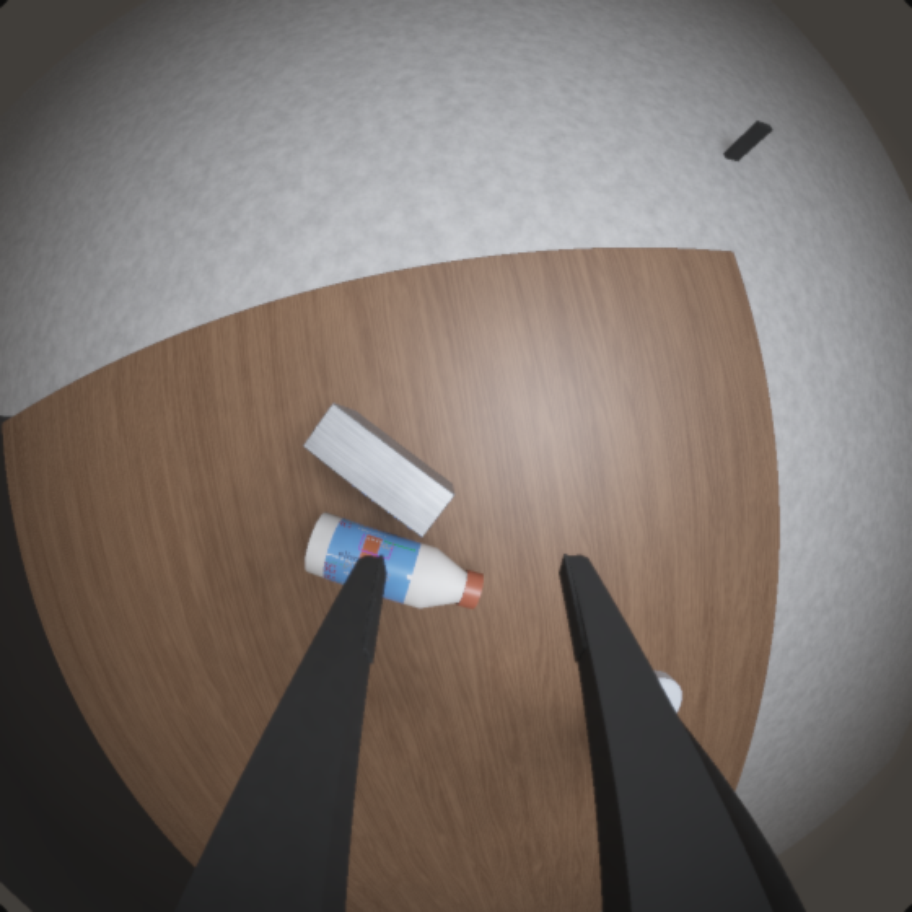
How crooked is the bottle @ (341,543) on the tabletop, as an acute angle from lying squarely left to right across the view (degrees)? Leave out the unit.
17
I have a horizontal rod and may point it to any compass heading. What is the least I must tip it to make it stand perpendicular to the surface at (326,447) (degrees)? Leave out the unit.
90
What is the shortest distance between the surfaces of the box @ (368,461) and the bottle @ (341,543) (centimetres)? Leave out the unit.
1.6
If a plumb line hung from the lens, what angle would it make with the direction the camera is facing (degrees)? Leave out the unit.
3
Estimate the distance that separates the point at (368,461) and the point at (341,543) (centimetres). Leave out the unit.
7.0
